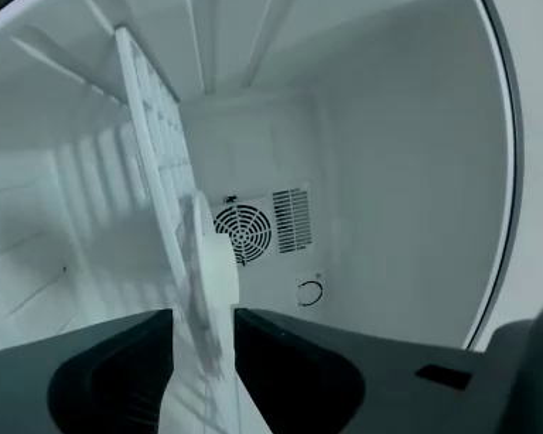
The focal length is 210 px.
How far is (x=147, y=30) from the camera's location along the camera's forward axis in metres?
0.080

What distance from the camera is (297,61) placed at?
0.183 meters

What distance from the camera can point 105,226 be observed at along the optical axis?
0.780ft

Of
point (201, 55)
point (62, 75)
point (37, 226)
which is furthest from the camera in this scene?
point (37, 226)

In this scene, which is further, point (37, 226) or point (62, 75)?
point (37, 226)

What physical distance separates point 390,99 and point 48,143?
0.383 metres

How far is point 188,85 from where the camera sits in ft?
0.582

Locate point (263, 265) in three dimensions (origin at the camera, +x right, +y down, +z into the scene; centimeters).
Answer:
(-1.0, 7.0, 31.4)

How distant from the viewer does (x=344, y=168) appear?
0.272 m

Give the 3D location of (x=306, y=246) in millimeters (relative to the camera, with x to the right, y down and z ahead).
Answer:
(52, 44, 325)

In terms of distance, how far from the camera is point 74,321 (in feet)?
0.674

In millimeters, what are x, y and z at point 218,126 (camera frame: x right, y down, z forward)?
(-63, -115, 251)

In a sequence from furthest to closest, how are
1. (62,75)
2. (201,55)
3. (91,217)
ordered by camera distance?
1. (91,217)
2. (201,55)
3. (62,75)

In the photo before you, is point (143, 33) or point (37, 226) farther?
point (37, 226)

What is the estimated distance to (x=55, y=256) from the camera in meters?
0.191

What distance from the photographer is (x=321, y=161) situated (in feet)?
0.974

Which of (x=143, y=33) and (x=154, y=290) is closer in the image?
(x=143, y=33)

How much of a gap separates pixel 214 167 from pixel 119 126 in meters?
0.140

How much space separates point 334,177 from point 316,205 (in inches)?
1.83

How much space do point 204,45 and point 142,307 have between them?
1.145 feet

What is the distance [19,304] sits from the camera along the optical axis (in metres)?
0.122

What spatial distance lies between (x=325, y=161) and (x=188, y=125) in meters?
0.188

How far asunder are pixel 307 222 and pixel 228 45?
0.242 metres
